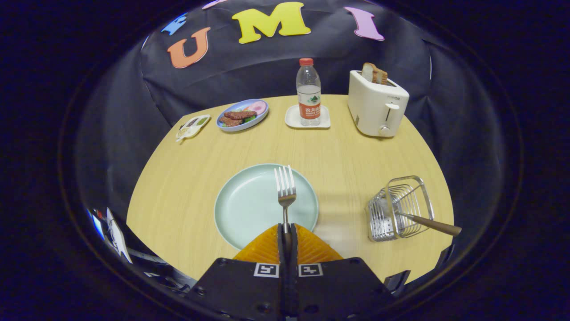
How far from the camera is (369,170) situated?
0.29 meters

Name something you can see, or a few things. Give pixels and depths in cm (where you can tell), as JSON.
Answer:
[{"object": "brown-handled utensil", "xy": [434, 224]}, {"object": "toaster", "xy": [375, 104], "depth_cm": 25.8}, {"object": "wire cutlery holder", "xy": [401, 207]}, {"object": "fork", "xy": [285, 192]}, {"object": "pale green plate", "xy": [249, 209], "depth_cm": 26.5}, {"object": "water bottle", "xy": [309, 91]}]

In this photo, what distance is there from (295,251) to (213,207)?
263mm

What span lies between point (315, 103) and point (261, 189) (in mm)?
272

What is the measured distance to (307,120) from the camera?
38.4cm

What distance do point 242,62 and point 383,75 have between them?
2.054ft

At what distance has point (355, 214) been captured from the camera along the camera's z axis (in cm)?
23.2

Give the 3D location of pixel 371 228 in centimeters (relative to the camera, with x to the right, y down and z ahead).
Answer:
(14.4, 13.0, 19.5)

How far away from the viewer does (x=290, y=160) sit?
0.34 m

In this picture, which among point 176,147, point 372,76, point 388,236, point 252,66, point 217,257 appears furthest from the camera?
point 252,66

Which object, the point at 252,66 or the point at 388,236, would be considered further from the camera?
the point at 252,66

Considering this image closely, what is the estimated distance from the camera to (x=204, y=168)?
36.0 centimetres

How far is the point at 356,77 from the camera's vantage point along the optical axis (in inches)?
11.33

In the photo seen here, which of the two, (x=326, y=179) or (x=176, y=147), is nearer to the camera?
(x=326, y=179)

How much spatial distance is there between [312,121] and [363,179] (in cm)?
22.5

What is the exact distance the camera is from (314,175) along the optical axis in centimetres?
30.3

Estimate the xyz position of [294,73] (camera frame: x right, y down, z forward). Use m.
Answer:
(0.026, -0.491, 0.554)

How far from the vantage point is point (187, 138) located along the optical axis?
1.609 feet
